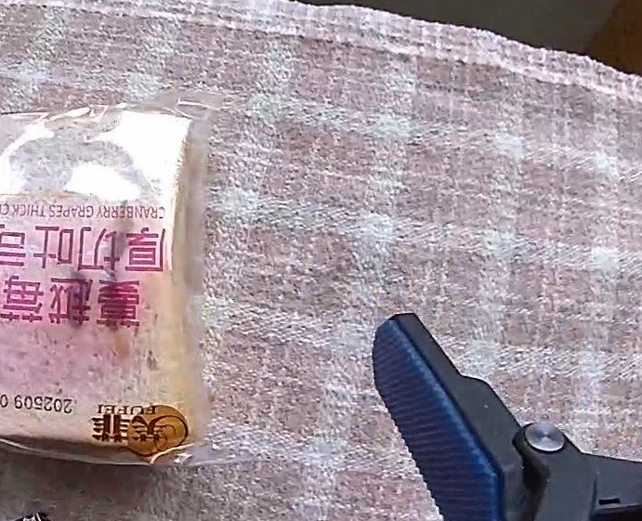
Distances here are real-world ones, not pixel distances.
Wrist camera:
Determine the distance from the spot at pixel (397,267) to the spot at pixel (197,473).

Approx. 94 mm.

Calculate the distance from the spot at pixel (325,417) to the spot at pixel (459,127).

Approx. 113 mm.

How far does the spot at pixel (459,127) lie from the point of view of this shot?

Approx. 207 mm.

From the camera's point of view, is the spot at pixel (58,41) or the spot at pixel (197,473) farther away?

The spot at pixel (58,41).

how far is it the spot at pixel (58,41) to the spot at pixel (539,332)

Approx. 217 mm.

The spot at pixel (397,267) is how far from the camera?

Approx. 194 mm.

